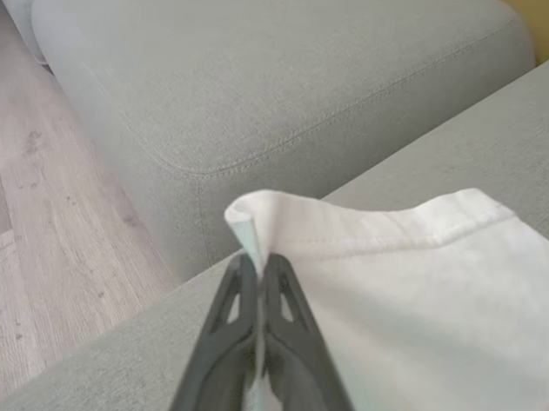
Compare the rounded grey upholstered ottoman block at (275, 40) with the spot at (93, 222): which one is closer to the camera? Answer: the rounded grey upholstered ottoman block at (275, 40)
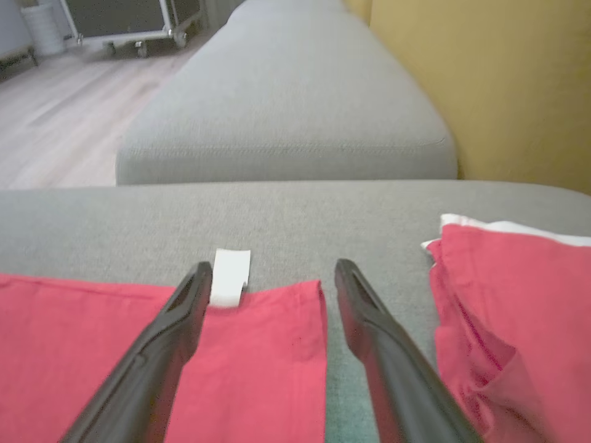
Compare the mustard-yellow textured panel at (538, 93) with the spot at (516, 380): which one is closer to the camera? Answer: the spot at (516, 380)
